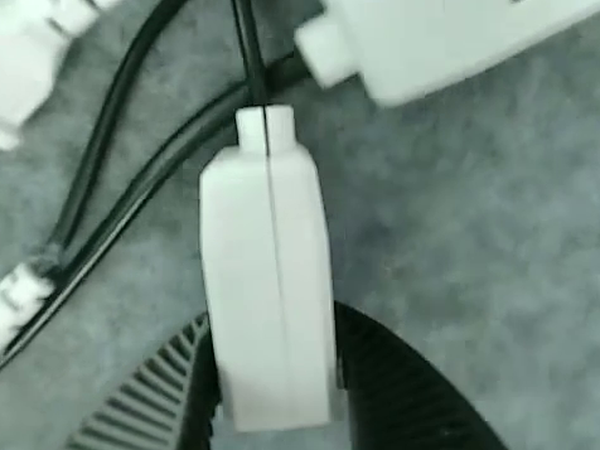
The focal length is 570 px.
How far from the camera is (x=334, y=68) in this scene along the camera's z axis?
9.1 cm

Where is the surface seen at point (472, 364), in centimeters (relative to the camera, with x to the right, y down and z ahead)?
(3.7, 3.0, 12.6)

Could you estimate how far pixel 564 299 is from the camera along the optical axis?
0.122m

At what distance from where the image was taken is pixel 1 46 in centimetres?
9.0

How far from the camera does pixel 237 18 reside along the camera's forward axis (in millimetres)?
94

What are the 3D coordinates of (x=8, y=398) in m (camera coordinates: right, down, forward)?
(-0.061, 0.036, 0.121)

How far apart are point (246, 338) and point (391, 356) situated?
26mm

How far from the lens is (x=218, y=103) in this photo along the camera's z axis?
0.333ft

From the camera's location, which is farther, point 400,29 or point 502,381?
point 502,381

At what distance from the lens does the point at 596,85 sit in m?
0.105

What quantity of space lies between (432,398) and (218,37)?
0.070m

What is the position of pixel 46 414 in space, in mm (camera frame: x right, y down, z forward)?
(-54, 40, 122)

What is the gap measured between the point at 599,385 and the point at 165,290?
0.321 feet

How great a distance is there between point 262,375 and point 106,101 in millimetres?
55

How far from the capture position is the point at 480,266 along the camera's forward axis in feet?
0.387

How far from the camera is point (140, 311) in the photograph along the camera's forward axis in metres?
0.116

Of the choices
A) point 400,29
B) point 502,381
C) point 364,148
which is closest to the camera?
point 400,29

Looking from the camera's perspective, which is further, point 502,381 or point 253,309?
point 502,381

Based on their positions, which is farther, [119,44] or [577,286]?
[577,286]

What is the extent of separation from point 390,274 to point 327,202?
0.021 metres

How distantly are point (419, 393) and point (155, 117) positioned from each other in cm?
6.5

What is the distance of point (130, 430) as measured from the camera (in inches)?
3.33

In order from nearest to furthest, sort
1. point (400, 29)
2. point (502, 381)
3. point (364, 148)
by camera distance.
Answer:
point (400, 29)
point (364, 148)
point (502, 381)
